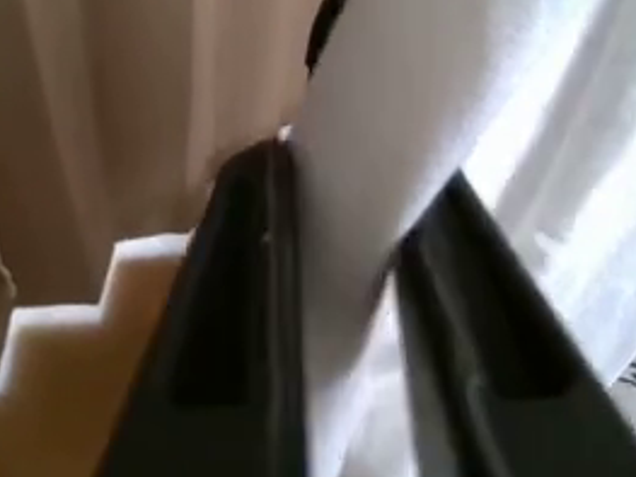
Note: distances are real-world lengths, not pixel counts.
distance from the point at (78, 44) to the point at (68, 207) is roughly 26.5 centimetres
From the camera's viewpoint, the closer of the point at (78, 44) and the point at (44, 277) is the point at (78, 44).
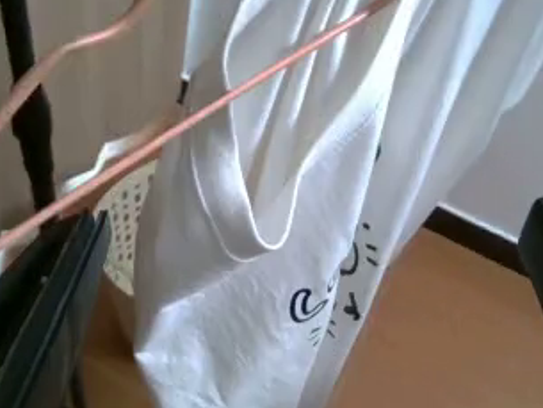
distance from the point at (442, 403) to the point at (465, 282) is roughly 35.9 centimetres
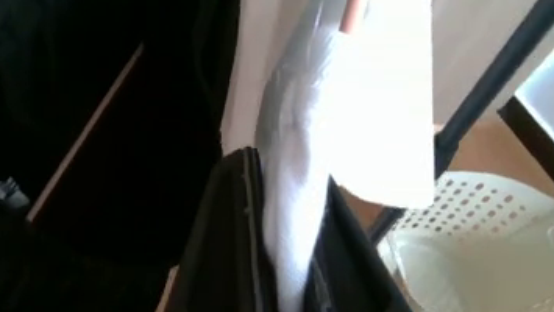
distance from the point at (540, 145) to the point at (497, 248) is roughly 43.4 centimetres
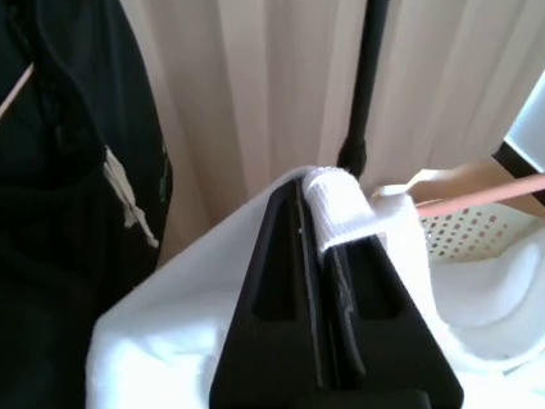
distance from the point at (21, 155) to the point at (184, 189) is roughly 64.4 centimetres
